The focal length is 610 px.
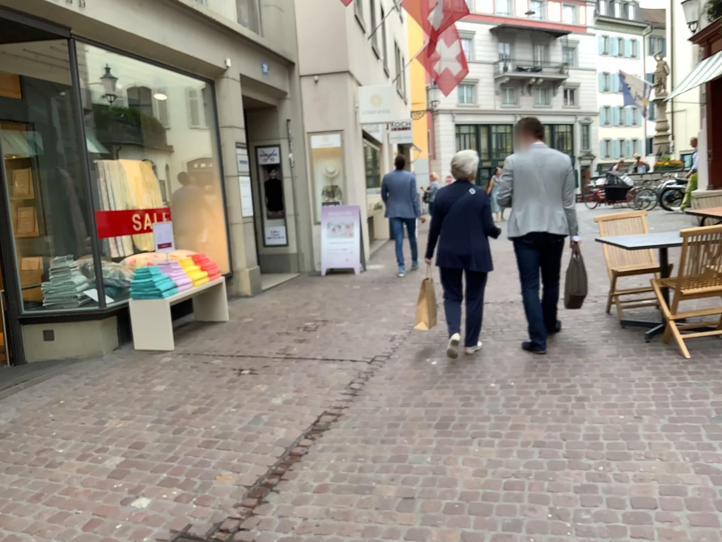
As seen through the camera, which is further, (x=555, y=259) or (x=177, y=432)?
(x=555, y=259)

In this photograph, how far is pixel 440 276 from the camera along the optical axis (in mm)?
4816

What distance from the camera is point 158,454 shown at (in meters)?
3.49

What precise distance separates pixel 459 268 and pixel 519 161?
93 centimetres

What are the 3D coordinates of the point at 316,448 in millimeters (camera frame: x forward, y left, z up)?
(3406, 219, -998)

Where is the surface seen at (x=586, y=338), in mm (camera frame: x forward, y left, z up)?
(4887, -1870, -544)

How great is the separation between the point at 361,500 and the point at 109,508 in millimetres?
1237

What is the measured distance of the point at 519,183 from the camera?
182 inches

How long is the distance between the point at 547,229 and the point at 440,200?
33.3 inches

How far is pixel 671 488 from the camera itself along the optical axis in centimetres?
257

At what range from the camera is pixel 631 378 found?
12.7 ft

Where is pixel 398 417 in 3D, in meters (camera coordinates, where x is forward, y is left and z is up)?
(3.70, -0.26, -0.89)

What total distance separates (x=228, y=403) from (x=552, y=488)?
231 centimetres

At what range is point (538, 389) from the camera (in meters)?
3.87

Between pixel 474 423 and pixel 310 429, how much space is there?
0.98 m

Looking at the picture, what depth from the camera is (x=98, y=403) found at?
431cm

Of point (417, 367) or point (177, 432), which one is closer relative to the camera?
point (177, 432)

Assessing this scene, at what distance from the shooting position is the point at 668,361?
414 cm

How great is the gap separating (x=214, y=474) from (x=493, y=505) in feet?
4.86

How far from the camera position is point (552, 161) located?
4.60 metres
